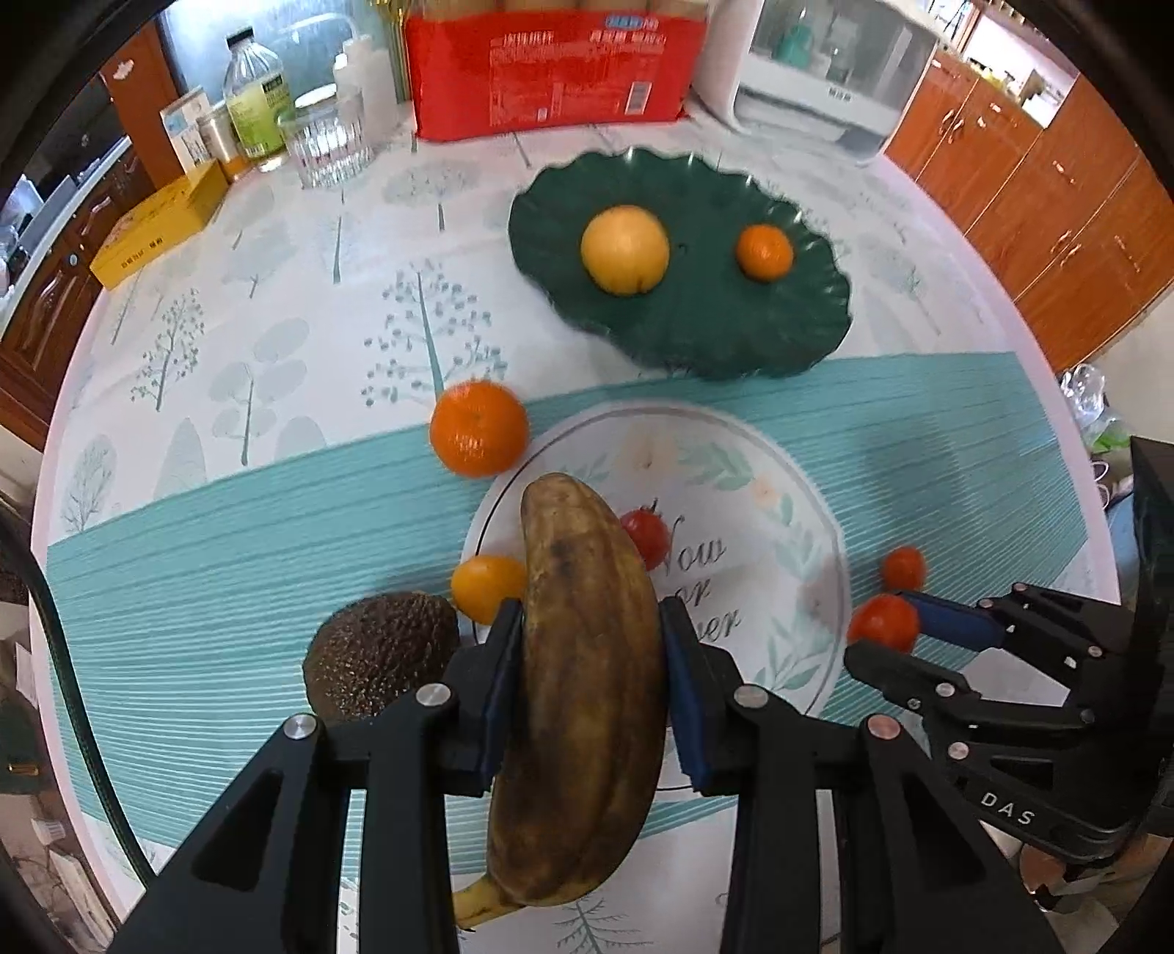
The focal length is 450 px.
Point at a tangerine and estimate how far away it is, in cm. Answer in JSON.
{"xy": [478, 432], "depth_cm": 19.0}
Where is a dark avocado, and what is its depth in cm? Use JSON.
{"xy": [389, 643], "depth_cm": 14.1}
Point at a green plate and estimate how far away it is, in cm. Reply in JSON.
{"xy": [711, 323], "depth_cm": 25.8}
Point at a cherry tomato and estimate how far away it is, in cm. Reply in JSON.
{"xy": [886, 621], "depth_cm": 14.9}
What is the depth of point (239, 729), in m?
0.163
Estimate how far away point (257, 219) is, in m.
0.284
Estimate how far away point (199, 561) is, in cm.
18.9
